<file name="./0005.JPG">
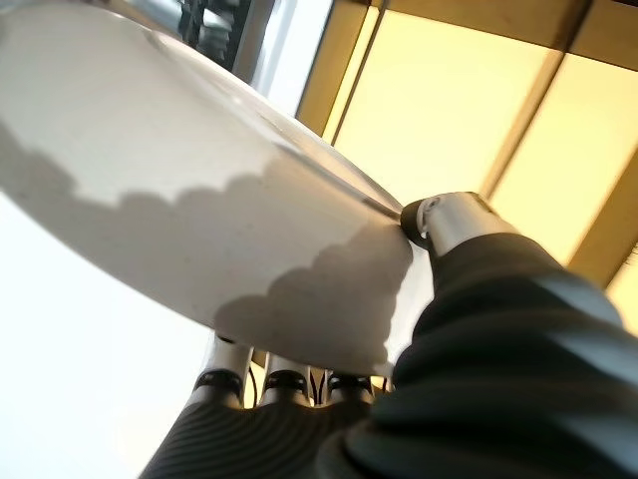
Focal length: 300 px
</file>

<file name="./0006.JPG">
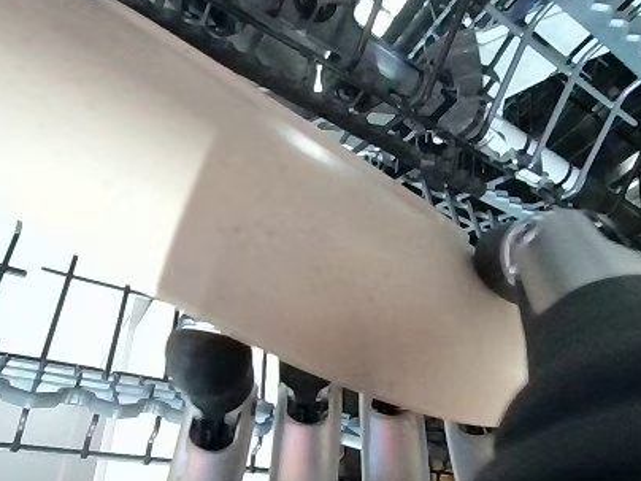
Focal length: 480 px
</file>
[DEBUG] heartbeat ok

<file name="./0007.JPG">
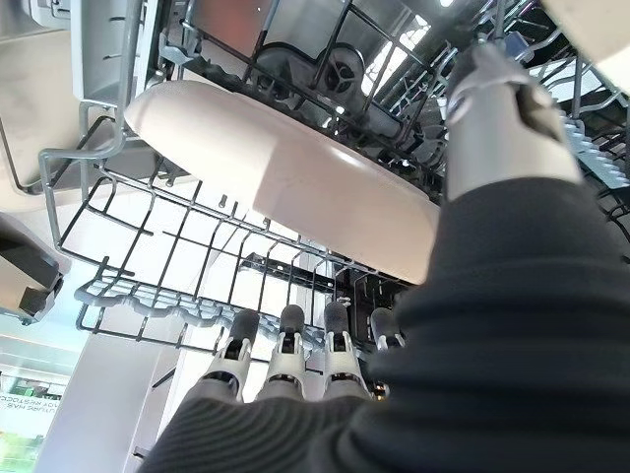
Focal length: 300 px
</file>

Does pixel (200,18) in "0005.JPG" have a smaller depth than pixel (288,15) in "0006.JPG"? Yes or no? No.
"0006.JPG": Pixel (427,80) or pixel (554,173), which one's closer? pixel (427,80)
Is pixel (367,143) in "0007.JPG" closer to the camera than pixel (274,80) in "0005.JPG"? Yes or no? Yes.
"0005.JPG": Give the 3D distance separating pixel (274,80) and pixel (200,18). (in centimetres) 9.1
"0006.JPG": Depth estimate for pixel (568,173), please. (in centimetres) 29.0
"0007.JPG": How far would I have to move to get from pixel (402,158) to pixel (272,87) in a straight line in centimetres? 10.7
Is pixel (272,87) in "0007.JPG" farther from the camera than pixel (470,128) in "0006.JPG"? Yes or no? No.
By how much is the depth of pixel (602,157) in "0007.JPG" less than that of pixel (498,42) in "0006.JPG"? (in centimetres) 8.5
